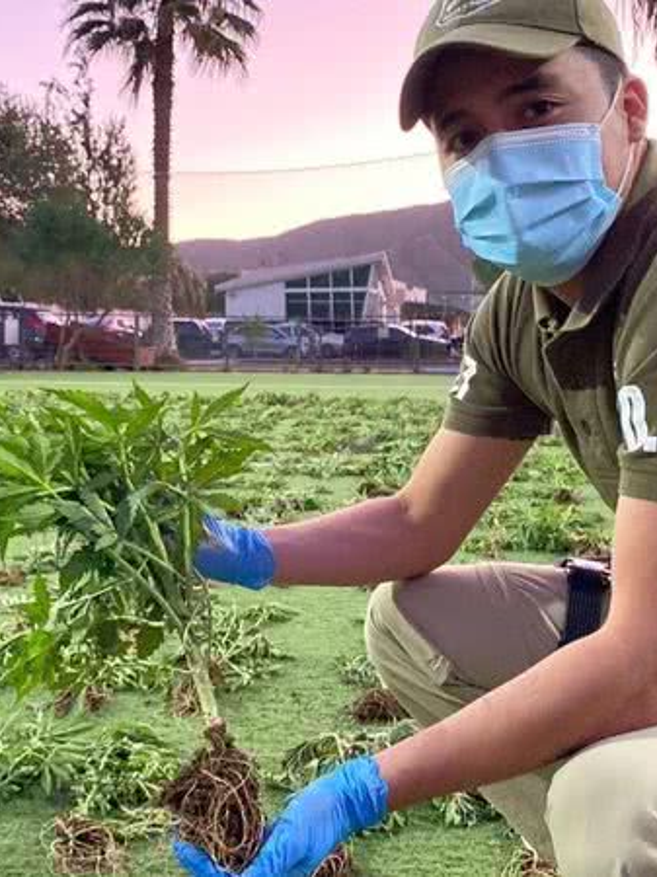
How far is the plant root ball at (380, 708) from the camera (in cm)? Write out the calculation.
Edges: (348, 715), (401, 707)
Real span ≈ 14.3 cm
Span in pixels = √((401 - 348)² + (715 - 707)²) = 54 px
Focal length ≈ 1180 px
Distance from the camera = focal length · real span / span in pixels = 1180 · 14.3 / 54 = 312.5 cm
